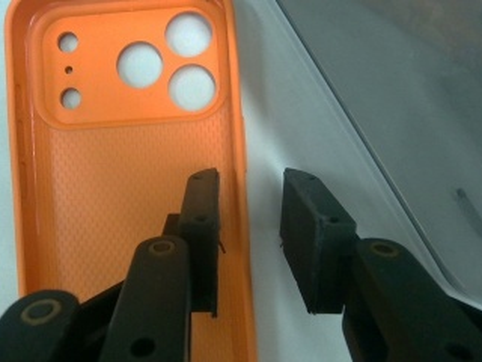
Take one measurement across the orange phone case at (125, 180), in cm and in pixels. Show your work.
Real size ~ 7.9 cm
Edge pixels: (14, 187), (244, 174)
Size in pixels = sqrt((244 - 14)**2 + (187 - 174)**2) = 230 px
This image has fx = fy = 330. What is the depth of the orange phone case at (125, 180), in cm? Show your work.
Distance from the camera = focal length * real size / size in pixels = 330 * 7.9 / 230 = 11.3 cm
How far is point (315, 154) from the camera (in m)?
0.12
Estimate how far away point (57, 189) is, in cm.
11.7
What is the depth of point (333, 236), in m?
0.07
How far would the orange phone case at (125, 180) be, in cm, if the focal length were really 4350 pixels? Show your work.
Distance from the camera = focal length * real size / size in pixels = 4350 * 7.9 / 230 = 149.4 cm
